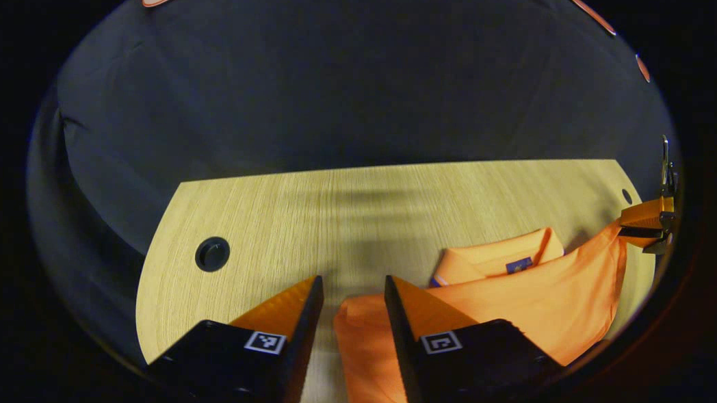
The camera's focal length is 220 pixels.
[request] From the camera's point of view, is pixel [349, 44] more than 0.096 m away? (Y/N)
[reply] Y
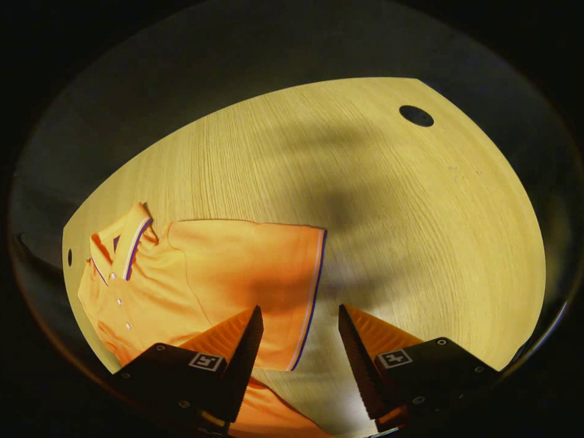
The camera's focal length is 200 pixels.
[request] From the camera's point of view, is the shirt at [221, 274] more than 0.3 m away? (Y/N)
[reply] N
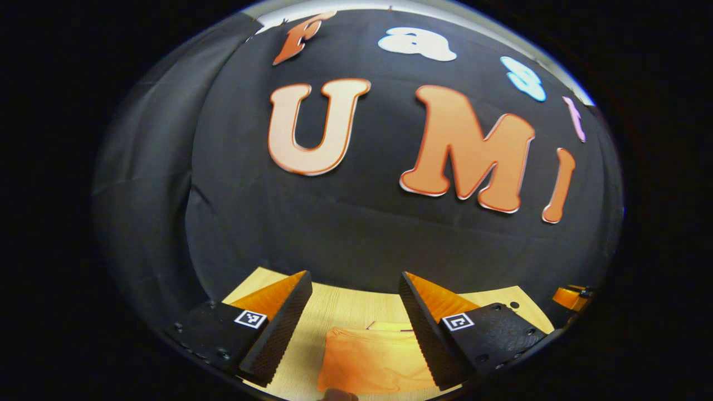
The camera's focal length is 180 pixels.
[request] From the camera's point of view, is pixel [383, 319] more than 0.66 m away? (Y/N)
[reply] N
